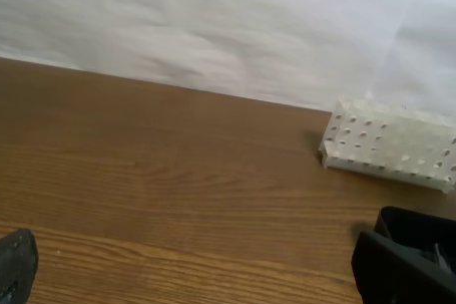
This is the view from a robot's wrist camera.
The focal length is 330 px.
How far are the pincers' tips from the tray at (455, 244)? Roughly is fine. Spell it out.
thirty-eight centimetres
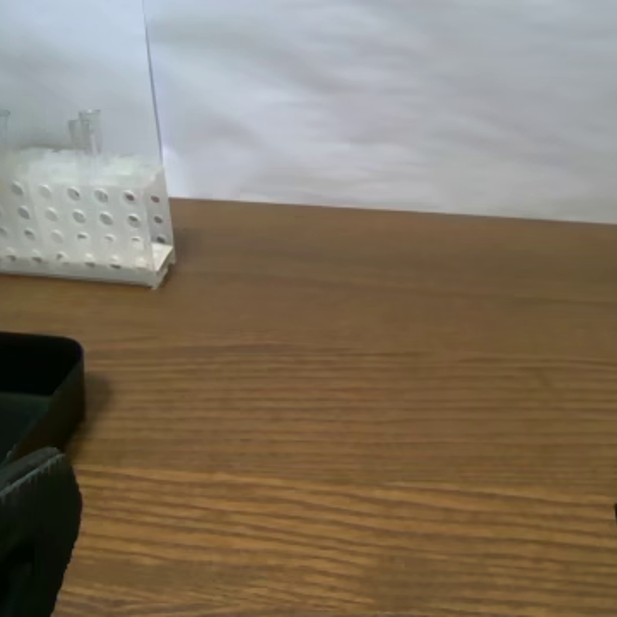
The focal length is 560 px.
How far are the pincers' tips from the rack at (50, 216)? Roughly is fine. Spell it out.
forty-three centimetres
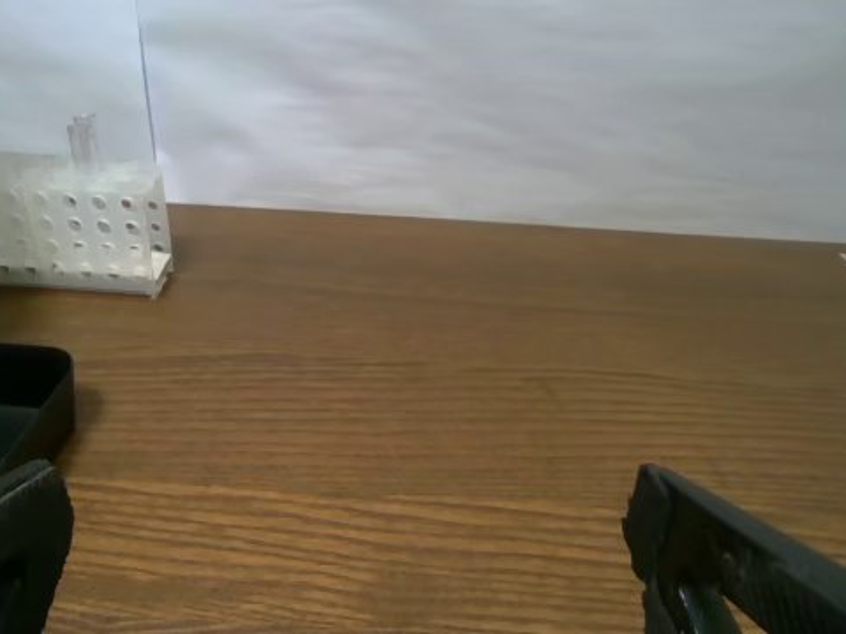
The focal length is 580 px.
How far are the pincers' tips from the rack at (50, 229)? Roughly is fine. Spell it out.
forty-two centimetres
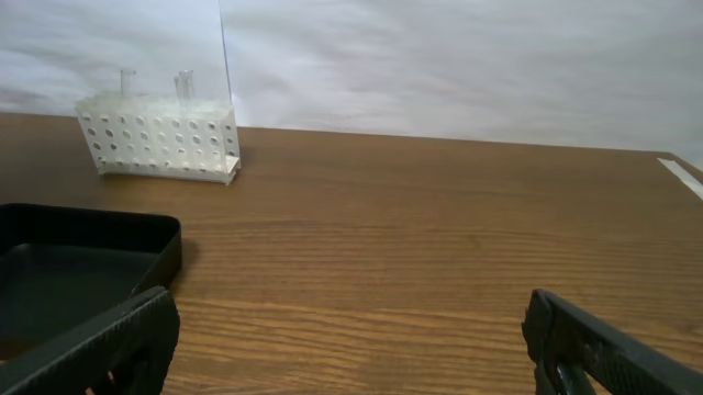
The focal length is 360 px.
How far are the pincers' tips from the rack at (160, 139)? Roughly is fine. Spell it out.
forty-three centimetres
